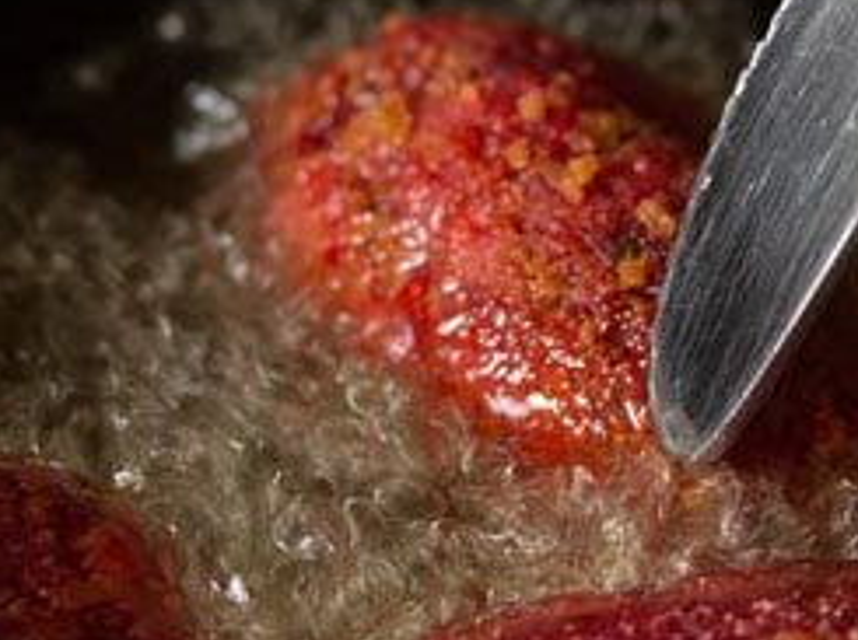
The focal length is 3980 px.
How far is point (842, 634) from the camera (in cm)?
37.6
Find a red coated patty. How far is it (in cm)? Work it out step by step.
Position in the image: (523, 239)
Endpoints: (285, 85), (845, 449)
Size in the image = √((845 - 285)² + (449 - 85)²) = 668 px
Actual size ≈ 7.0 cm
Depth = focal length × actual size / size in the image = 3980 × 7.0 / 668 = 41.7 cm
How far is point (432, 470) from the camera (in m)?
0.41
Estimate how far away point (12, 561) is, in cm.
38.8
